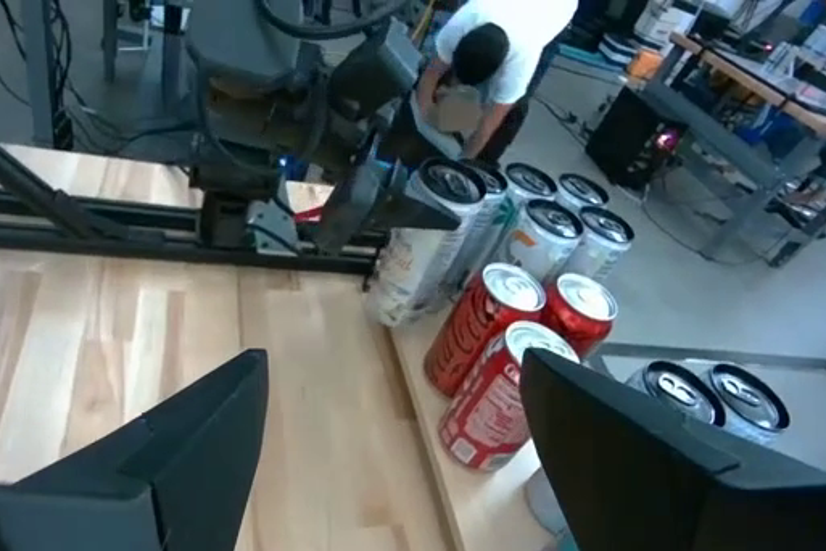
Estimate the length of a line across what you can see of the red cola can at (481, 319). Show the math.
Physical size ≈ 12.7 cm
Opposite edges: (426, 370), (531, 275)
Size in pixels = sqrt((531 - 426)^2 + (370 - 275)^2) = 142 px
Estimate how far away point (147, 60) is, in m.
2.631
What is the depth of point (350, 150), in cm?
36.6
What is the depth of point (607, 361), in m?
2.016
